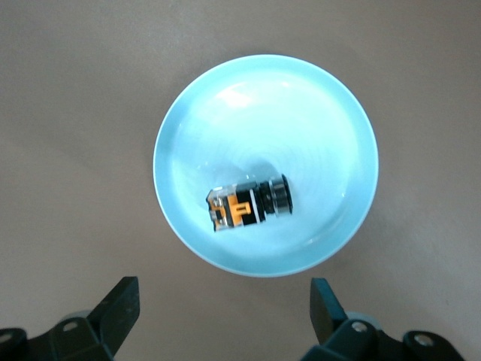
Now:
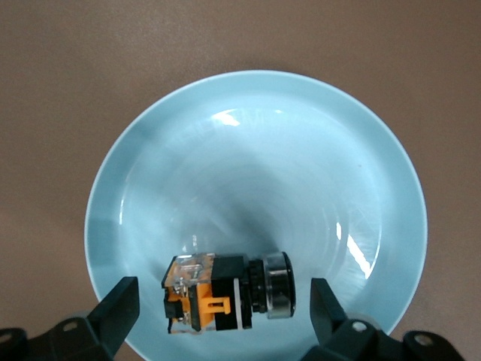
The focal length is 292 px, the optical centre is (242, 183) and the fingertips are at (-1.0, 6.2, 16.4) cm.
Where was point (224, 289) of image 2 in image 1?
[245, 198]
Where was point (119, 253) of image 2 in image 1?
[176, 192]
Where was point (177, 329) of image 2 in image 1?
[220, 228]
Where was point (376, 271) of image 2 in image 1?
[348, 188]
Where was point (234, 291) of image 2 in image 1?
[251, 198]
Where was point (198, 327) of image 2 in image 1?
[232, 225]
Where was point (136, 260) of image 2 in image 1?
[187, 196]
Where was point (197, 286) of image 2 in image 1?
[227, 198]
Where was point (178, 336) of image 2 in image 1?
[221, 232]
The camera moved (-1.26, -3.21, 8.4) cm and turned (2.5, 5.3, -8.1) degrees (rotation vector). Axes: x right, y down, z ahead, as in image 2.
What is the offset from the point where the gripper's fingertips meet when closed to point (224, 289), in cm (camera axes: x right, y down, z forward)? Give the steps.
Same point in image 1: (245, 198)
Lens distortion: small
With the camera's turn undone = (245, 198) rotated by (-2.5, -5.3, 8.1) degrees = (215, 209)
Shift in y = 209 - 289 = -80 px
Pixels from centre = 209 - 183 = 26 px
Depth = (focal length * move down - pixels from centre * move ahead) / shift = (292 * (-3.21) - 26 * 8.4) / (-80) = (-937.32 - 218.4) / (-80) = -1155.72 / (-80) = 14.4 cm
Right of the camera = (x - centre x) * depth / focal length = (224 - 242) * 14.4 / 292 = -0.9 cm
Down from the camera = (y - centre y) * depth / focal length = (289 - 183) * 14.4 / 292 = 5.2 cm
From the fingertips = (right, down, depth) - fingertips = (-0.9, 5.2, 14.4) - (-1.0, 6.2, 16.4) = (0.1, -1.0, -2.0) cm
Would the fingertips close on that exact spot? maybe
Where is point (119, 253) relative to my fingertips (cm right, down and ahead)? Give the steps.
Same point in image 1: (176, 192)
Lens distortion: small
With the camera's turn undone = (176, 192) rotated by (-2.5, -5.3, 8.1) degrees = (145, 194)
Shift in y = 194 - 253 = -59 px
Pixels from centre = 194 - 183 = 11 px
Depth = (focal length * move down - pixels from centre * move ahead) / shift = (292 * (-3.21) - 11 * 8.4) / (-59) = (-937.32 - 92.4) / (-59) = -1029.72 / (-59) = 17.5 cm
Right of the camera = (x - centre x) * depth / focal length = (119 - 242) * 17.5 / 292 = -7.4 cm
Down from the camera = (y - centre y) * depth / focal length = (253 - 183) * 17.5 / 292 = 4.2 cm
From the fingertips = (right, down, depth) - fingertips = (-7.4, 4.2, 17.5) - (-1.0, 6.2, 16.4) = (-6.4, -2.0, 1.1) cm
Would the fingertips close on that exact spot? no
